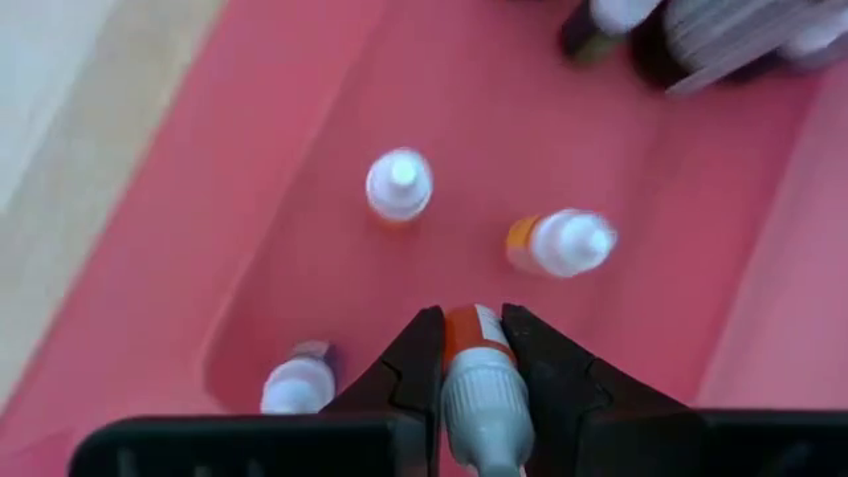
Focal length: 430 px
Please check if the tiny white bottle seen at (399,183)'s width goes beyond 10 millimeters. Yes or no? Yes.
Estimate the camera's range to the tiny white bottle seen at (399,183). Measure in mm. Roughly 114 millimeters.
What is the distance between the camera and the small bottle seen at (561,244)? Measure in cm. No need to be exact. The small bottle seen at (561,244) sits about 12 centimeters away.
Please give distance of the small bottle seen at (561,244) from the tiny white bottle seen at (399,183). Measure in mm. 47 millimeters
